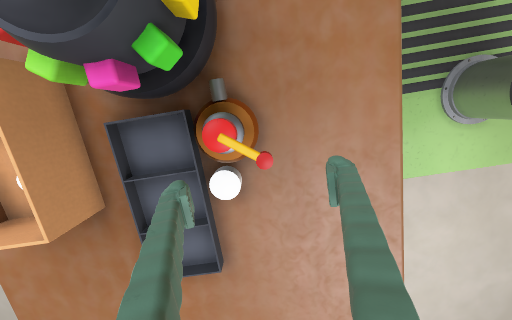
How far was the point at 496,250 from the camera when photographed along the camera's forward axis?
4.437 ft

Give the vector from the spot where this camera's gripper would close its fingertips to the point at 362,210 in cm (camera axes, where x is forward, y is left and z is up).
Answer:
(-11.0, -5.7, -0.1)

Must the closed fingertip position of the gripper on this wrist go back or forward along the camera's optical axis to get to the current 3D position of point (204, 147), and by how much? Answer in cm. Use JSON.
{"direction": "forward", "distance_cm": 16.3}

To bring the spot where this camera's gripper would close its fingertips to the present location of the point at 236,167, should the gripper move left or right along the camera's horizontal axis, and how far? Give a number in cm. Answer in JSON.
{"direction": "left", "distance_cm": 4.2}

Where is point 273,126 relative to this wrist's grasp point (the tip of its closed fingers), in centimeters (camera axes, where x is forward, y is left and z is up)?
(19.3, -3.1, 9.3)

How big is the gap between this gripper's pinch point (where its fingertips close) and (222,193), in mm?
196

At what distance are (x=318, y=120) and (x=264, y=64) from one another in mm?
146

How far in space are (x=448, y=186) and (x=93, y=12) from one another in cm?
167.6

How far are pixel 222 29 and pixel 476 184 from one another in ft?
5.357

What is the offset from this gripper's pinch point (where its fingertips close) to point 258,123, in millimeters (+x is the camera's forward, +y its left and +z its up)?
(192, -2, 98)

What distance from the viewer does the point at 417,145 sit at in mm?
694

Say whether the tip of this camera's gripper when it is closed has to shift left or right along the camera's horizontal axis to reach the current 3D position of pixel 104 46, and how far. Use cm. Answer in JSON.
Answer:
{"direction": "left", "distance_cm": 17.1}

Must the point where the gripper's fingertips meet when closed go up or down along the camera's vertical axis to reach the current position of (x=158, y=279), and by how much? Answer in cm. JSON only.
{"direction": "down", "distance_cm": 2.5}

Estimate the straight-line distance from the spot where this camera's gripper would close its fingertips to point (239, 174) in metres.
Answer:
0.205

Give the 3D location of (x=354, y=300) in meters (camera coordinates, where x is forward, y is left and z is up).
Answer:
(0.073, -0.033, -0.047)

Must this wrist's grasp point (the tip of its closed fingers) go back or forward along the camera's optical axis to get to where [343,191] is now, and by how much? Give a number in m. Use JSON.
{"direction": "back", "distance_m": 0.079}

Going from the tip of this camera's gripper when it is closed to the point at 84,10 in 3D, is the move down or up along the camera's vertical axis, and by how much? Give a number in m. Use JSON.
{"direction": "up", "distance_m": 0.174}

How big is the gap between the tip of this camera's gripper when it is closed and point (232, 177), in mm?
181

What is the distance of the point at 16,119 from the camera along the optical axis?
0.322m

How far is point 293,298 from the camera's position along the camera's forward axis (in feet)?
1.690
